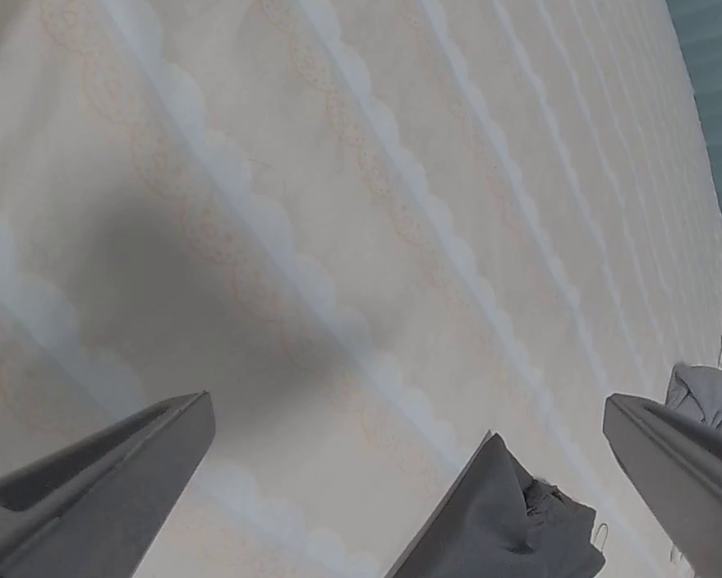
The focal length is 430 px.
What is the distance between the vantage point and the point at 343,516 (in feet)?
0.61

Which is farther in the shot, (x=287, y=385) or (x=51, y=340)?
(x=287, y=385)

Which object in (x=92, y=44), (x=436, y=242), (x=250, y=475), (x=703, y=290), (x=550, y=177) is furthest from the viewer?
(x=703, y=290)

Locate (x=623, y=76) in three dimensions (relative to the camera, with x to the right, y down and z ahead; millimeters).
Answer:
(323, -251, 421)

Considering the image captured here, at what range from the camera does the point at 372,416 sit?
0.637ft

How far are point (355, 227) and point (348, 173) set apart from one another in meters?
0.02

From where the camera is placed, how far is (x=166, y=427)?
82mm

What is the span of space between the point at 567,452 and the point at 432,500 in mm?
164

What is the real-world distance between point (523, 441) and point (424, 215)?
176mm

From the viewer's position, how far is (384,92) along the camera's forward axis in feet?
0.61

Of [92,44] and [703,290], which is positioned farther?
[703,290]

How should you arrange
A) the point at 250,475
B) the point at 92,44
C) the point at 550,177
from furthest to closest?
the point at 550,177 → the point at 250,475 → the point at 92,44

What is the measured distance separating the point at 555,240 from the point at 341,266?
0.19m

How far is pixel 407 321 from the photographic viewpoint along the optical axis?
0.20m

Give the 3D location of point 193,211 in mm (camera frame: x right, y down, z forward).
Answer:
(-57, -25, 140)

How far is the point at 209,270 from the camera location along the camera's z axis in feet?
0.48

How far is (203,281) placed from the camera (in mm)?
144

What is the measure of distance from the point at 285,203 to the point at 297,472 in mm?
107

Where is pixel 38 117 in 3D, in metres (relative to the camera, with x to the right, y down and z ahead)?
(-0.098, -0.046, 0.105)

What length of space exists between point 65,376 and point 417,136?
17.8 cm

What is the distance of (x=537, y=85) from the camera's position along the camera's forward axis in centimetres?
27.8

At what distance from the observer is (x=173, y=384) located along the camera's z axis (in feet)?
0.46
